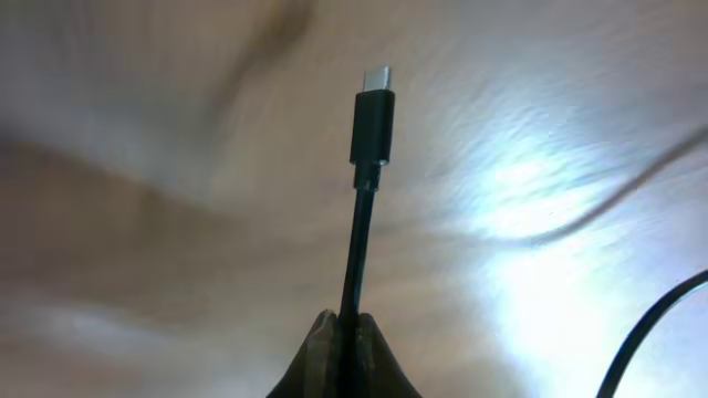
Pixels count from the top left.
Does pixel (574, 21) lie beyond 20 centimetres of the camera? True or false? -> false
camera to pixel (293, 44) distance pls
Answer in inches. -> It's 4.4 inches away.
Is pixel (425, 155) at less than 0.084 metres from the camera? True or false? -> false
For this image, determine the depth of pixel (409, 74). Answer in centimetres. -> The camera is 12.0 centimetres from pixel (409, 74).
